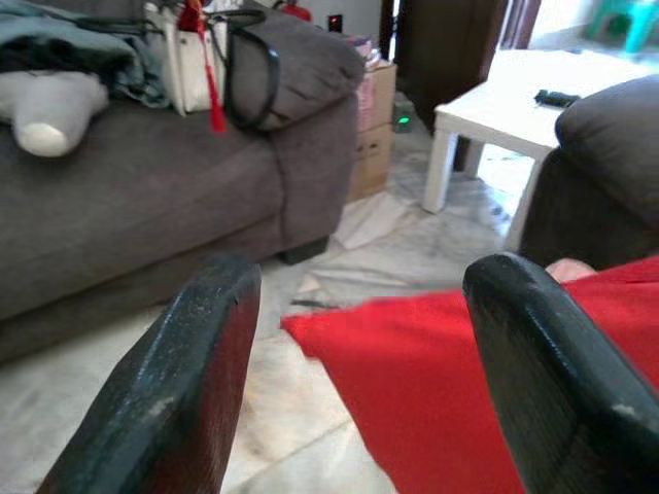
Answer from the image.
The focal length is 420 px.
From the camera, how far is the spot at <160, 249>?
(A) 836 millimetres
(B) 198 millimetres
(C) 407 millimetres
Answer:
(A)
Report the depth value at the spot at <138, 42>.
(A) 306 millimetres
(B) 858 millimetres
(C) 513 millimetres
(D) 183 millimetres
Answer:
(B)
which is nearer, the spot at <586, 131> or the spot at <133, 45>
(A) the spot at <133, 45>
(B) the spot at <586, 131>
Answer:
(B)
As seen in the photo, which lies farther from the camera: the spot at <158, 20> or the spot at <392, 92>?
(A) the spot at <392, 92>
(B) the spot at <158, 20>
Answer:
(A)
How far is the spot at <158, 121> from me, looking through this camera?
(A) 846 millimetres
(B) 1771 millimetres
(C) 404 millimetres
(D) 193 millimetres
Answer:
(A)
Tell me the distance between the spot at <133, 45> and the spot at <392, 92>.
(A) 2820 millimetres
(B) 696 millimetres
(C) 1401 millimetres
(D) 346 millimetres
Answer:
(B)
Taking depth into account, what's the distance between the spot at <158, 20> and the spot at <586, 131>?
(A) 907 millimetres
(B) 1289 millimetres
Answer:
(A)
